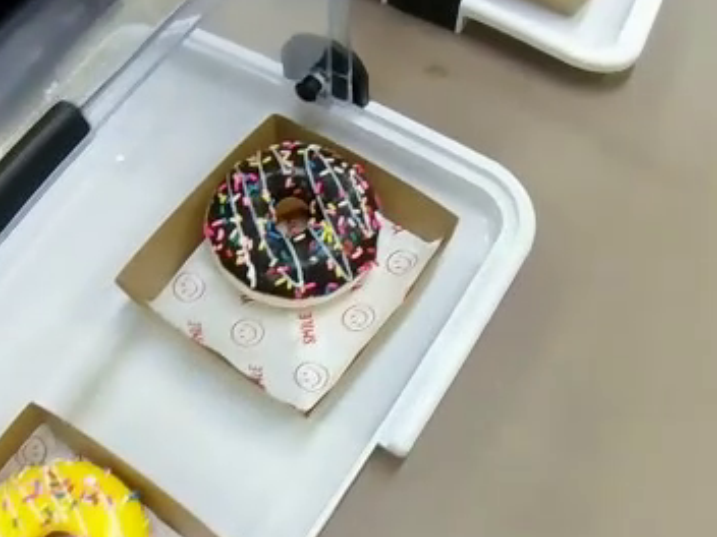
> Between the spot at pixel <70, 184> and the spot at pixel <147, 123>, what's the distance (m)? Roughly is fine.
0.06 m.
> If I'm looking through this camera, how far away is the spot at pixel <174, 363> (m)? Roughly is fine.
0.39 m.
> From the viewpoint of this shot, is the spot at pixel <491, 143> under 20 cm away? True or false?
False.
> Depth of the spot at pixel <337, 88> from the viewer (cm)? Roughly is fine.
42 cm.
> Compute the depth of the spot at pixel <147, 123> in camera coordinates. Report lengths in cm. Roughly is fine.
46 cm.
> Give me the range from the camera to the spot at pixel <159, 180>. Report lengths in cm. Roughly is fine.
44 cm.
